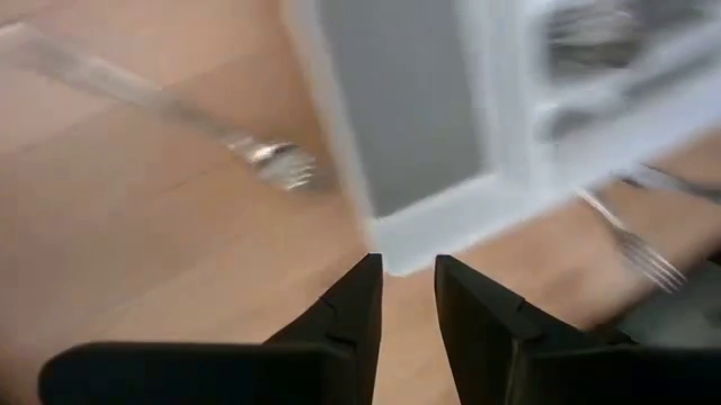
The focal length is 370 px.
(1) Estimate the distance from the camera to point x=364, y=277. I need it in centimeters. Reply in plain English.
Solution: Point x=364, y=277 sits 8.6 centimeters from the camera.
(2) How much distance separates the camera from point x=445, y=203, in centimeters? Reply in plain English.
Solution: Measured from the camera, point x=445, y=203 is 26.4 centimeters away.
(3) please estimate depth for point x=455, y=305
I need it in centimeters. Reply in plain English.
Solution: The distance between the lens and point x=455, y=305 is 8.1 centimeters.
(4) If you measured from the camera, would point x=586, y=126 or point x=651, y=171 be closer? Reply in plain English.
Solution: Of point x=586, y=126 and point x=651, y=171, the one in front from the camera's view is point x=586, y=126.
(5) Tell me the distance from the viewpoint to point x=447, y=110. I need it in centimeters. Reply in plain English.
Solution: The distance from the camera to point x=447, y=110 comes out to 24.5 centimeters.
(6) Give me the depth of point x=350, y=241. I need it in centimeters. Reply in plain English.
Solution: The distance from the camera to point x=350, y=241 comes out to 25.3 centimeters.
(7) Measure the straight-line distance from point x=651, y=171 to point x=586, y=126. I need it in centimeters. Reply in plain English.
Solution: distance from point x=651, y=171 to point x=586, y=126 is roughly 12.0 centimeters
